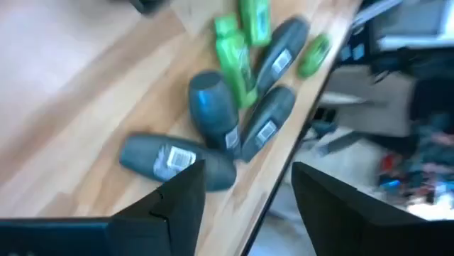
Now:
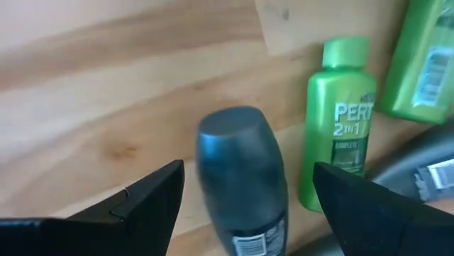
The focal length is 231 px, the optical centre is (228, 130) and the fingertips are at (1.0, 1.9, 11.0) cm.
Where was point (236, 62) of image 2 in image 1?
[177, 51]
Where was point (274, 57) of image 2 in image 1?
[194, 38]
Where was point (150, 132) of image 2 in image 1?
[153, 113]
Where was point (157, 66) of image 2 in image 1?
[138, 72]
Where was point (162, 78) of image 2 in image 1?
[144, 78]
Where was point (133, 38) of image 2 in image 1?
[118, 60]
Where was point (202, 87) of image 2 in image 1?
[167, 72]
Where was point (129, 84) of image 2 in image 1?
[129, 91]
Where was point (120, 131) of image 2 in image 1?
[137, 121]
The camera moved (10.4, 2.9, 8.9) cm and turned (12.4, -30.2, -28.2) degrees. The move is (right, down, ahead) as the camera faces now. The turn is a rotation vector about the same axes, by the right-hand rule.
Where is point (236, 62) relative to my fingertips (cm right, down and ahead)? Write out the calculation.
Match in image 1: (177, 51)
Lens distortion: small
Corrected for the turn = (177, 51) rotated by (-12.4, 30.2, 28.2) degrees = (329, 116)
Shift in x = 329 - 236 = 93 px
Pixels from centre = 329 - 228 = 101 px
Depth = (focal length · move right - pixels from centre · move ahead) / shift = (231 · 10.4 - 101 · 8.9) / 93 = (2402.4 - 898.9) / 93 = 1503.5 / 93 = 16.2 cm
Right of the camera = (x - centre x) · depth / focal length = (236 - 228) · 16.2 / 231 = 0.6 cm
Down from the camera = (y - centre y) · depth / focal length = (62 - 130) · 16.2 / 231 = -4.8 cm
Offset = (right, down, depth) - fingertips = (0.6, -4.8, 16.2) - (1.0, 1.9, 11.0) = (-0.4, -6.7, 5.2) cm
Is that point where the fingertips would close? no
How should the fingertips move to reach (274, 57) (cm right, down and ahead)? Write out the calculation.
Match in image 1: (194, 38)
Lens distortion: small
Corrected for the turn = (194, 38) rotated by (-12.4, 30.2, 28.2) degrees = (353, 110)
Shift in x = 353 - 274 = 79 px
Pixels from centre = 353 - 228 = 125 px
Depth = (focal length · move right - pixels from centre · move ahead) / shift = (231 · 10.4 - 125 · 8.9) / 79 = (2402.4 - 1112.5) / 79 = 1289.9 / 79 = 16.3 cm
Right of the camera = (x - centre x) · depth / focal length = (274 - 228) · 16.3 / 231 = 3.2 cm
Down from the camera = (y - centre y) · depth / focal length = (57 - 130) · 16.3 / 231 = -5.2 cm
Offset = (right, down, depth) - fingertips = (3.2, -5.2, 16.3) - (1.0, 1.9, 11.0) = (2.2, -7.1, 5.3) cm
Is that point where the fingertips would close? no
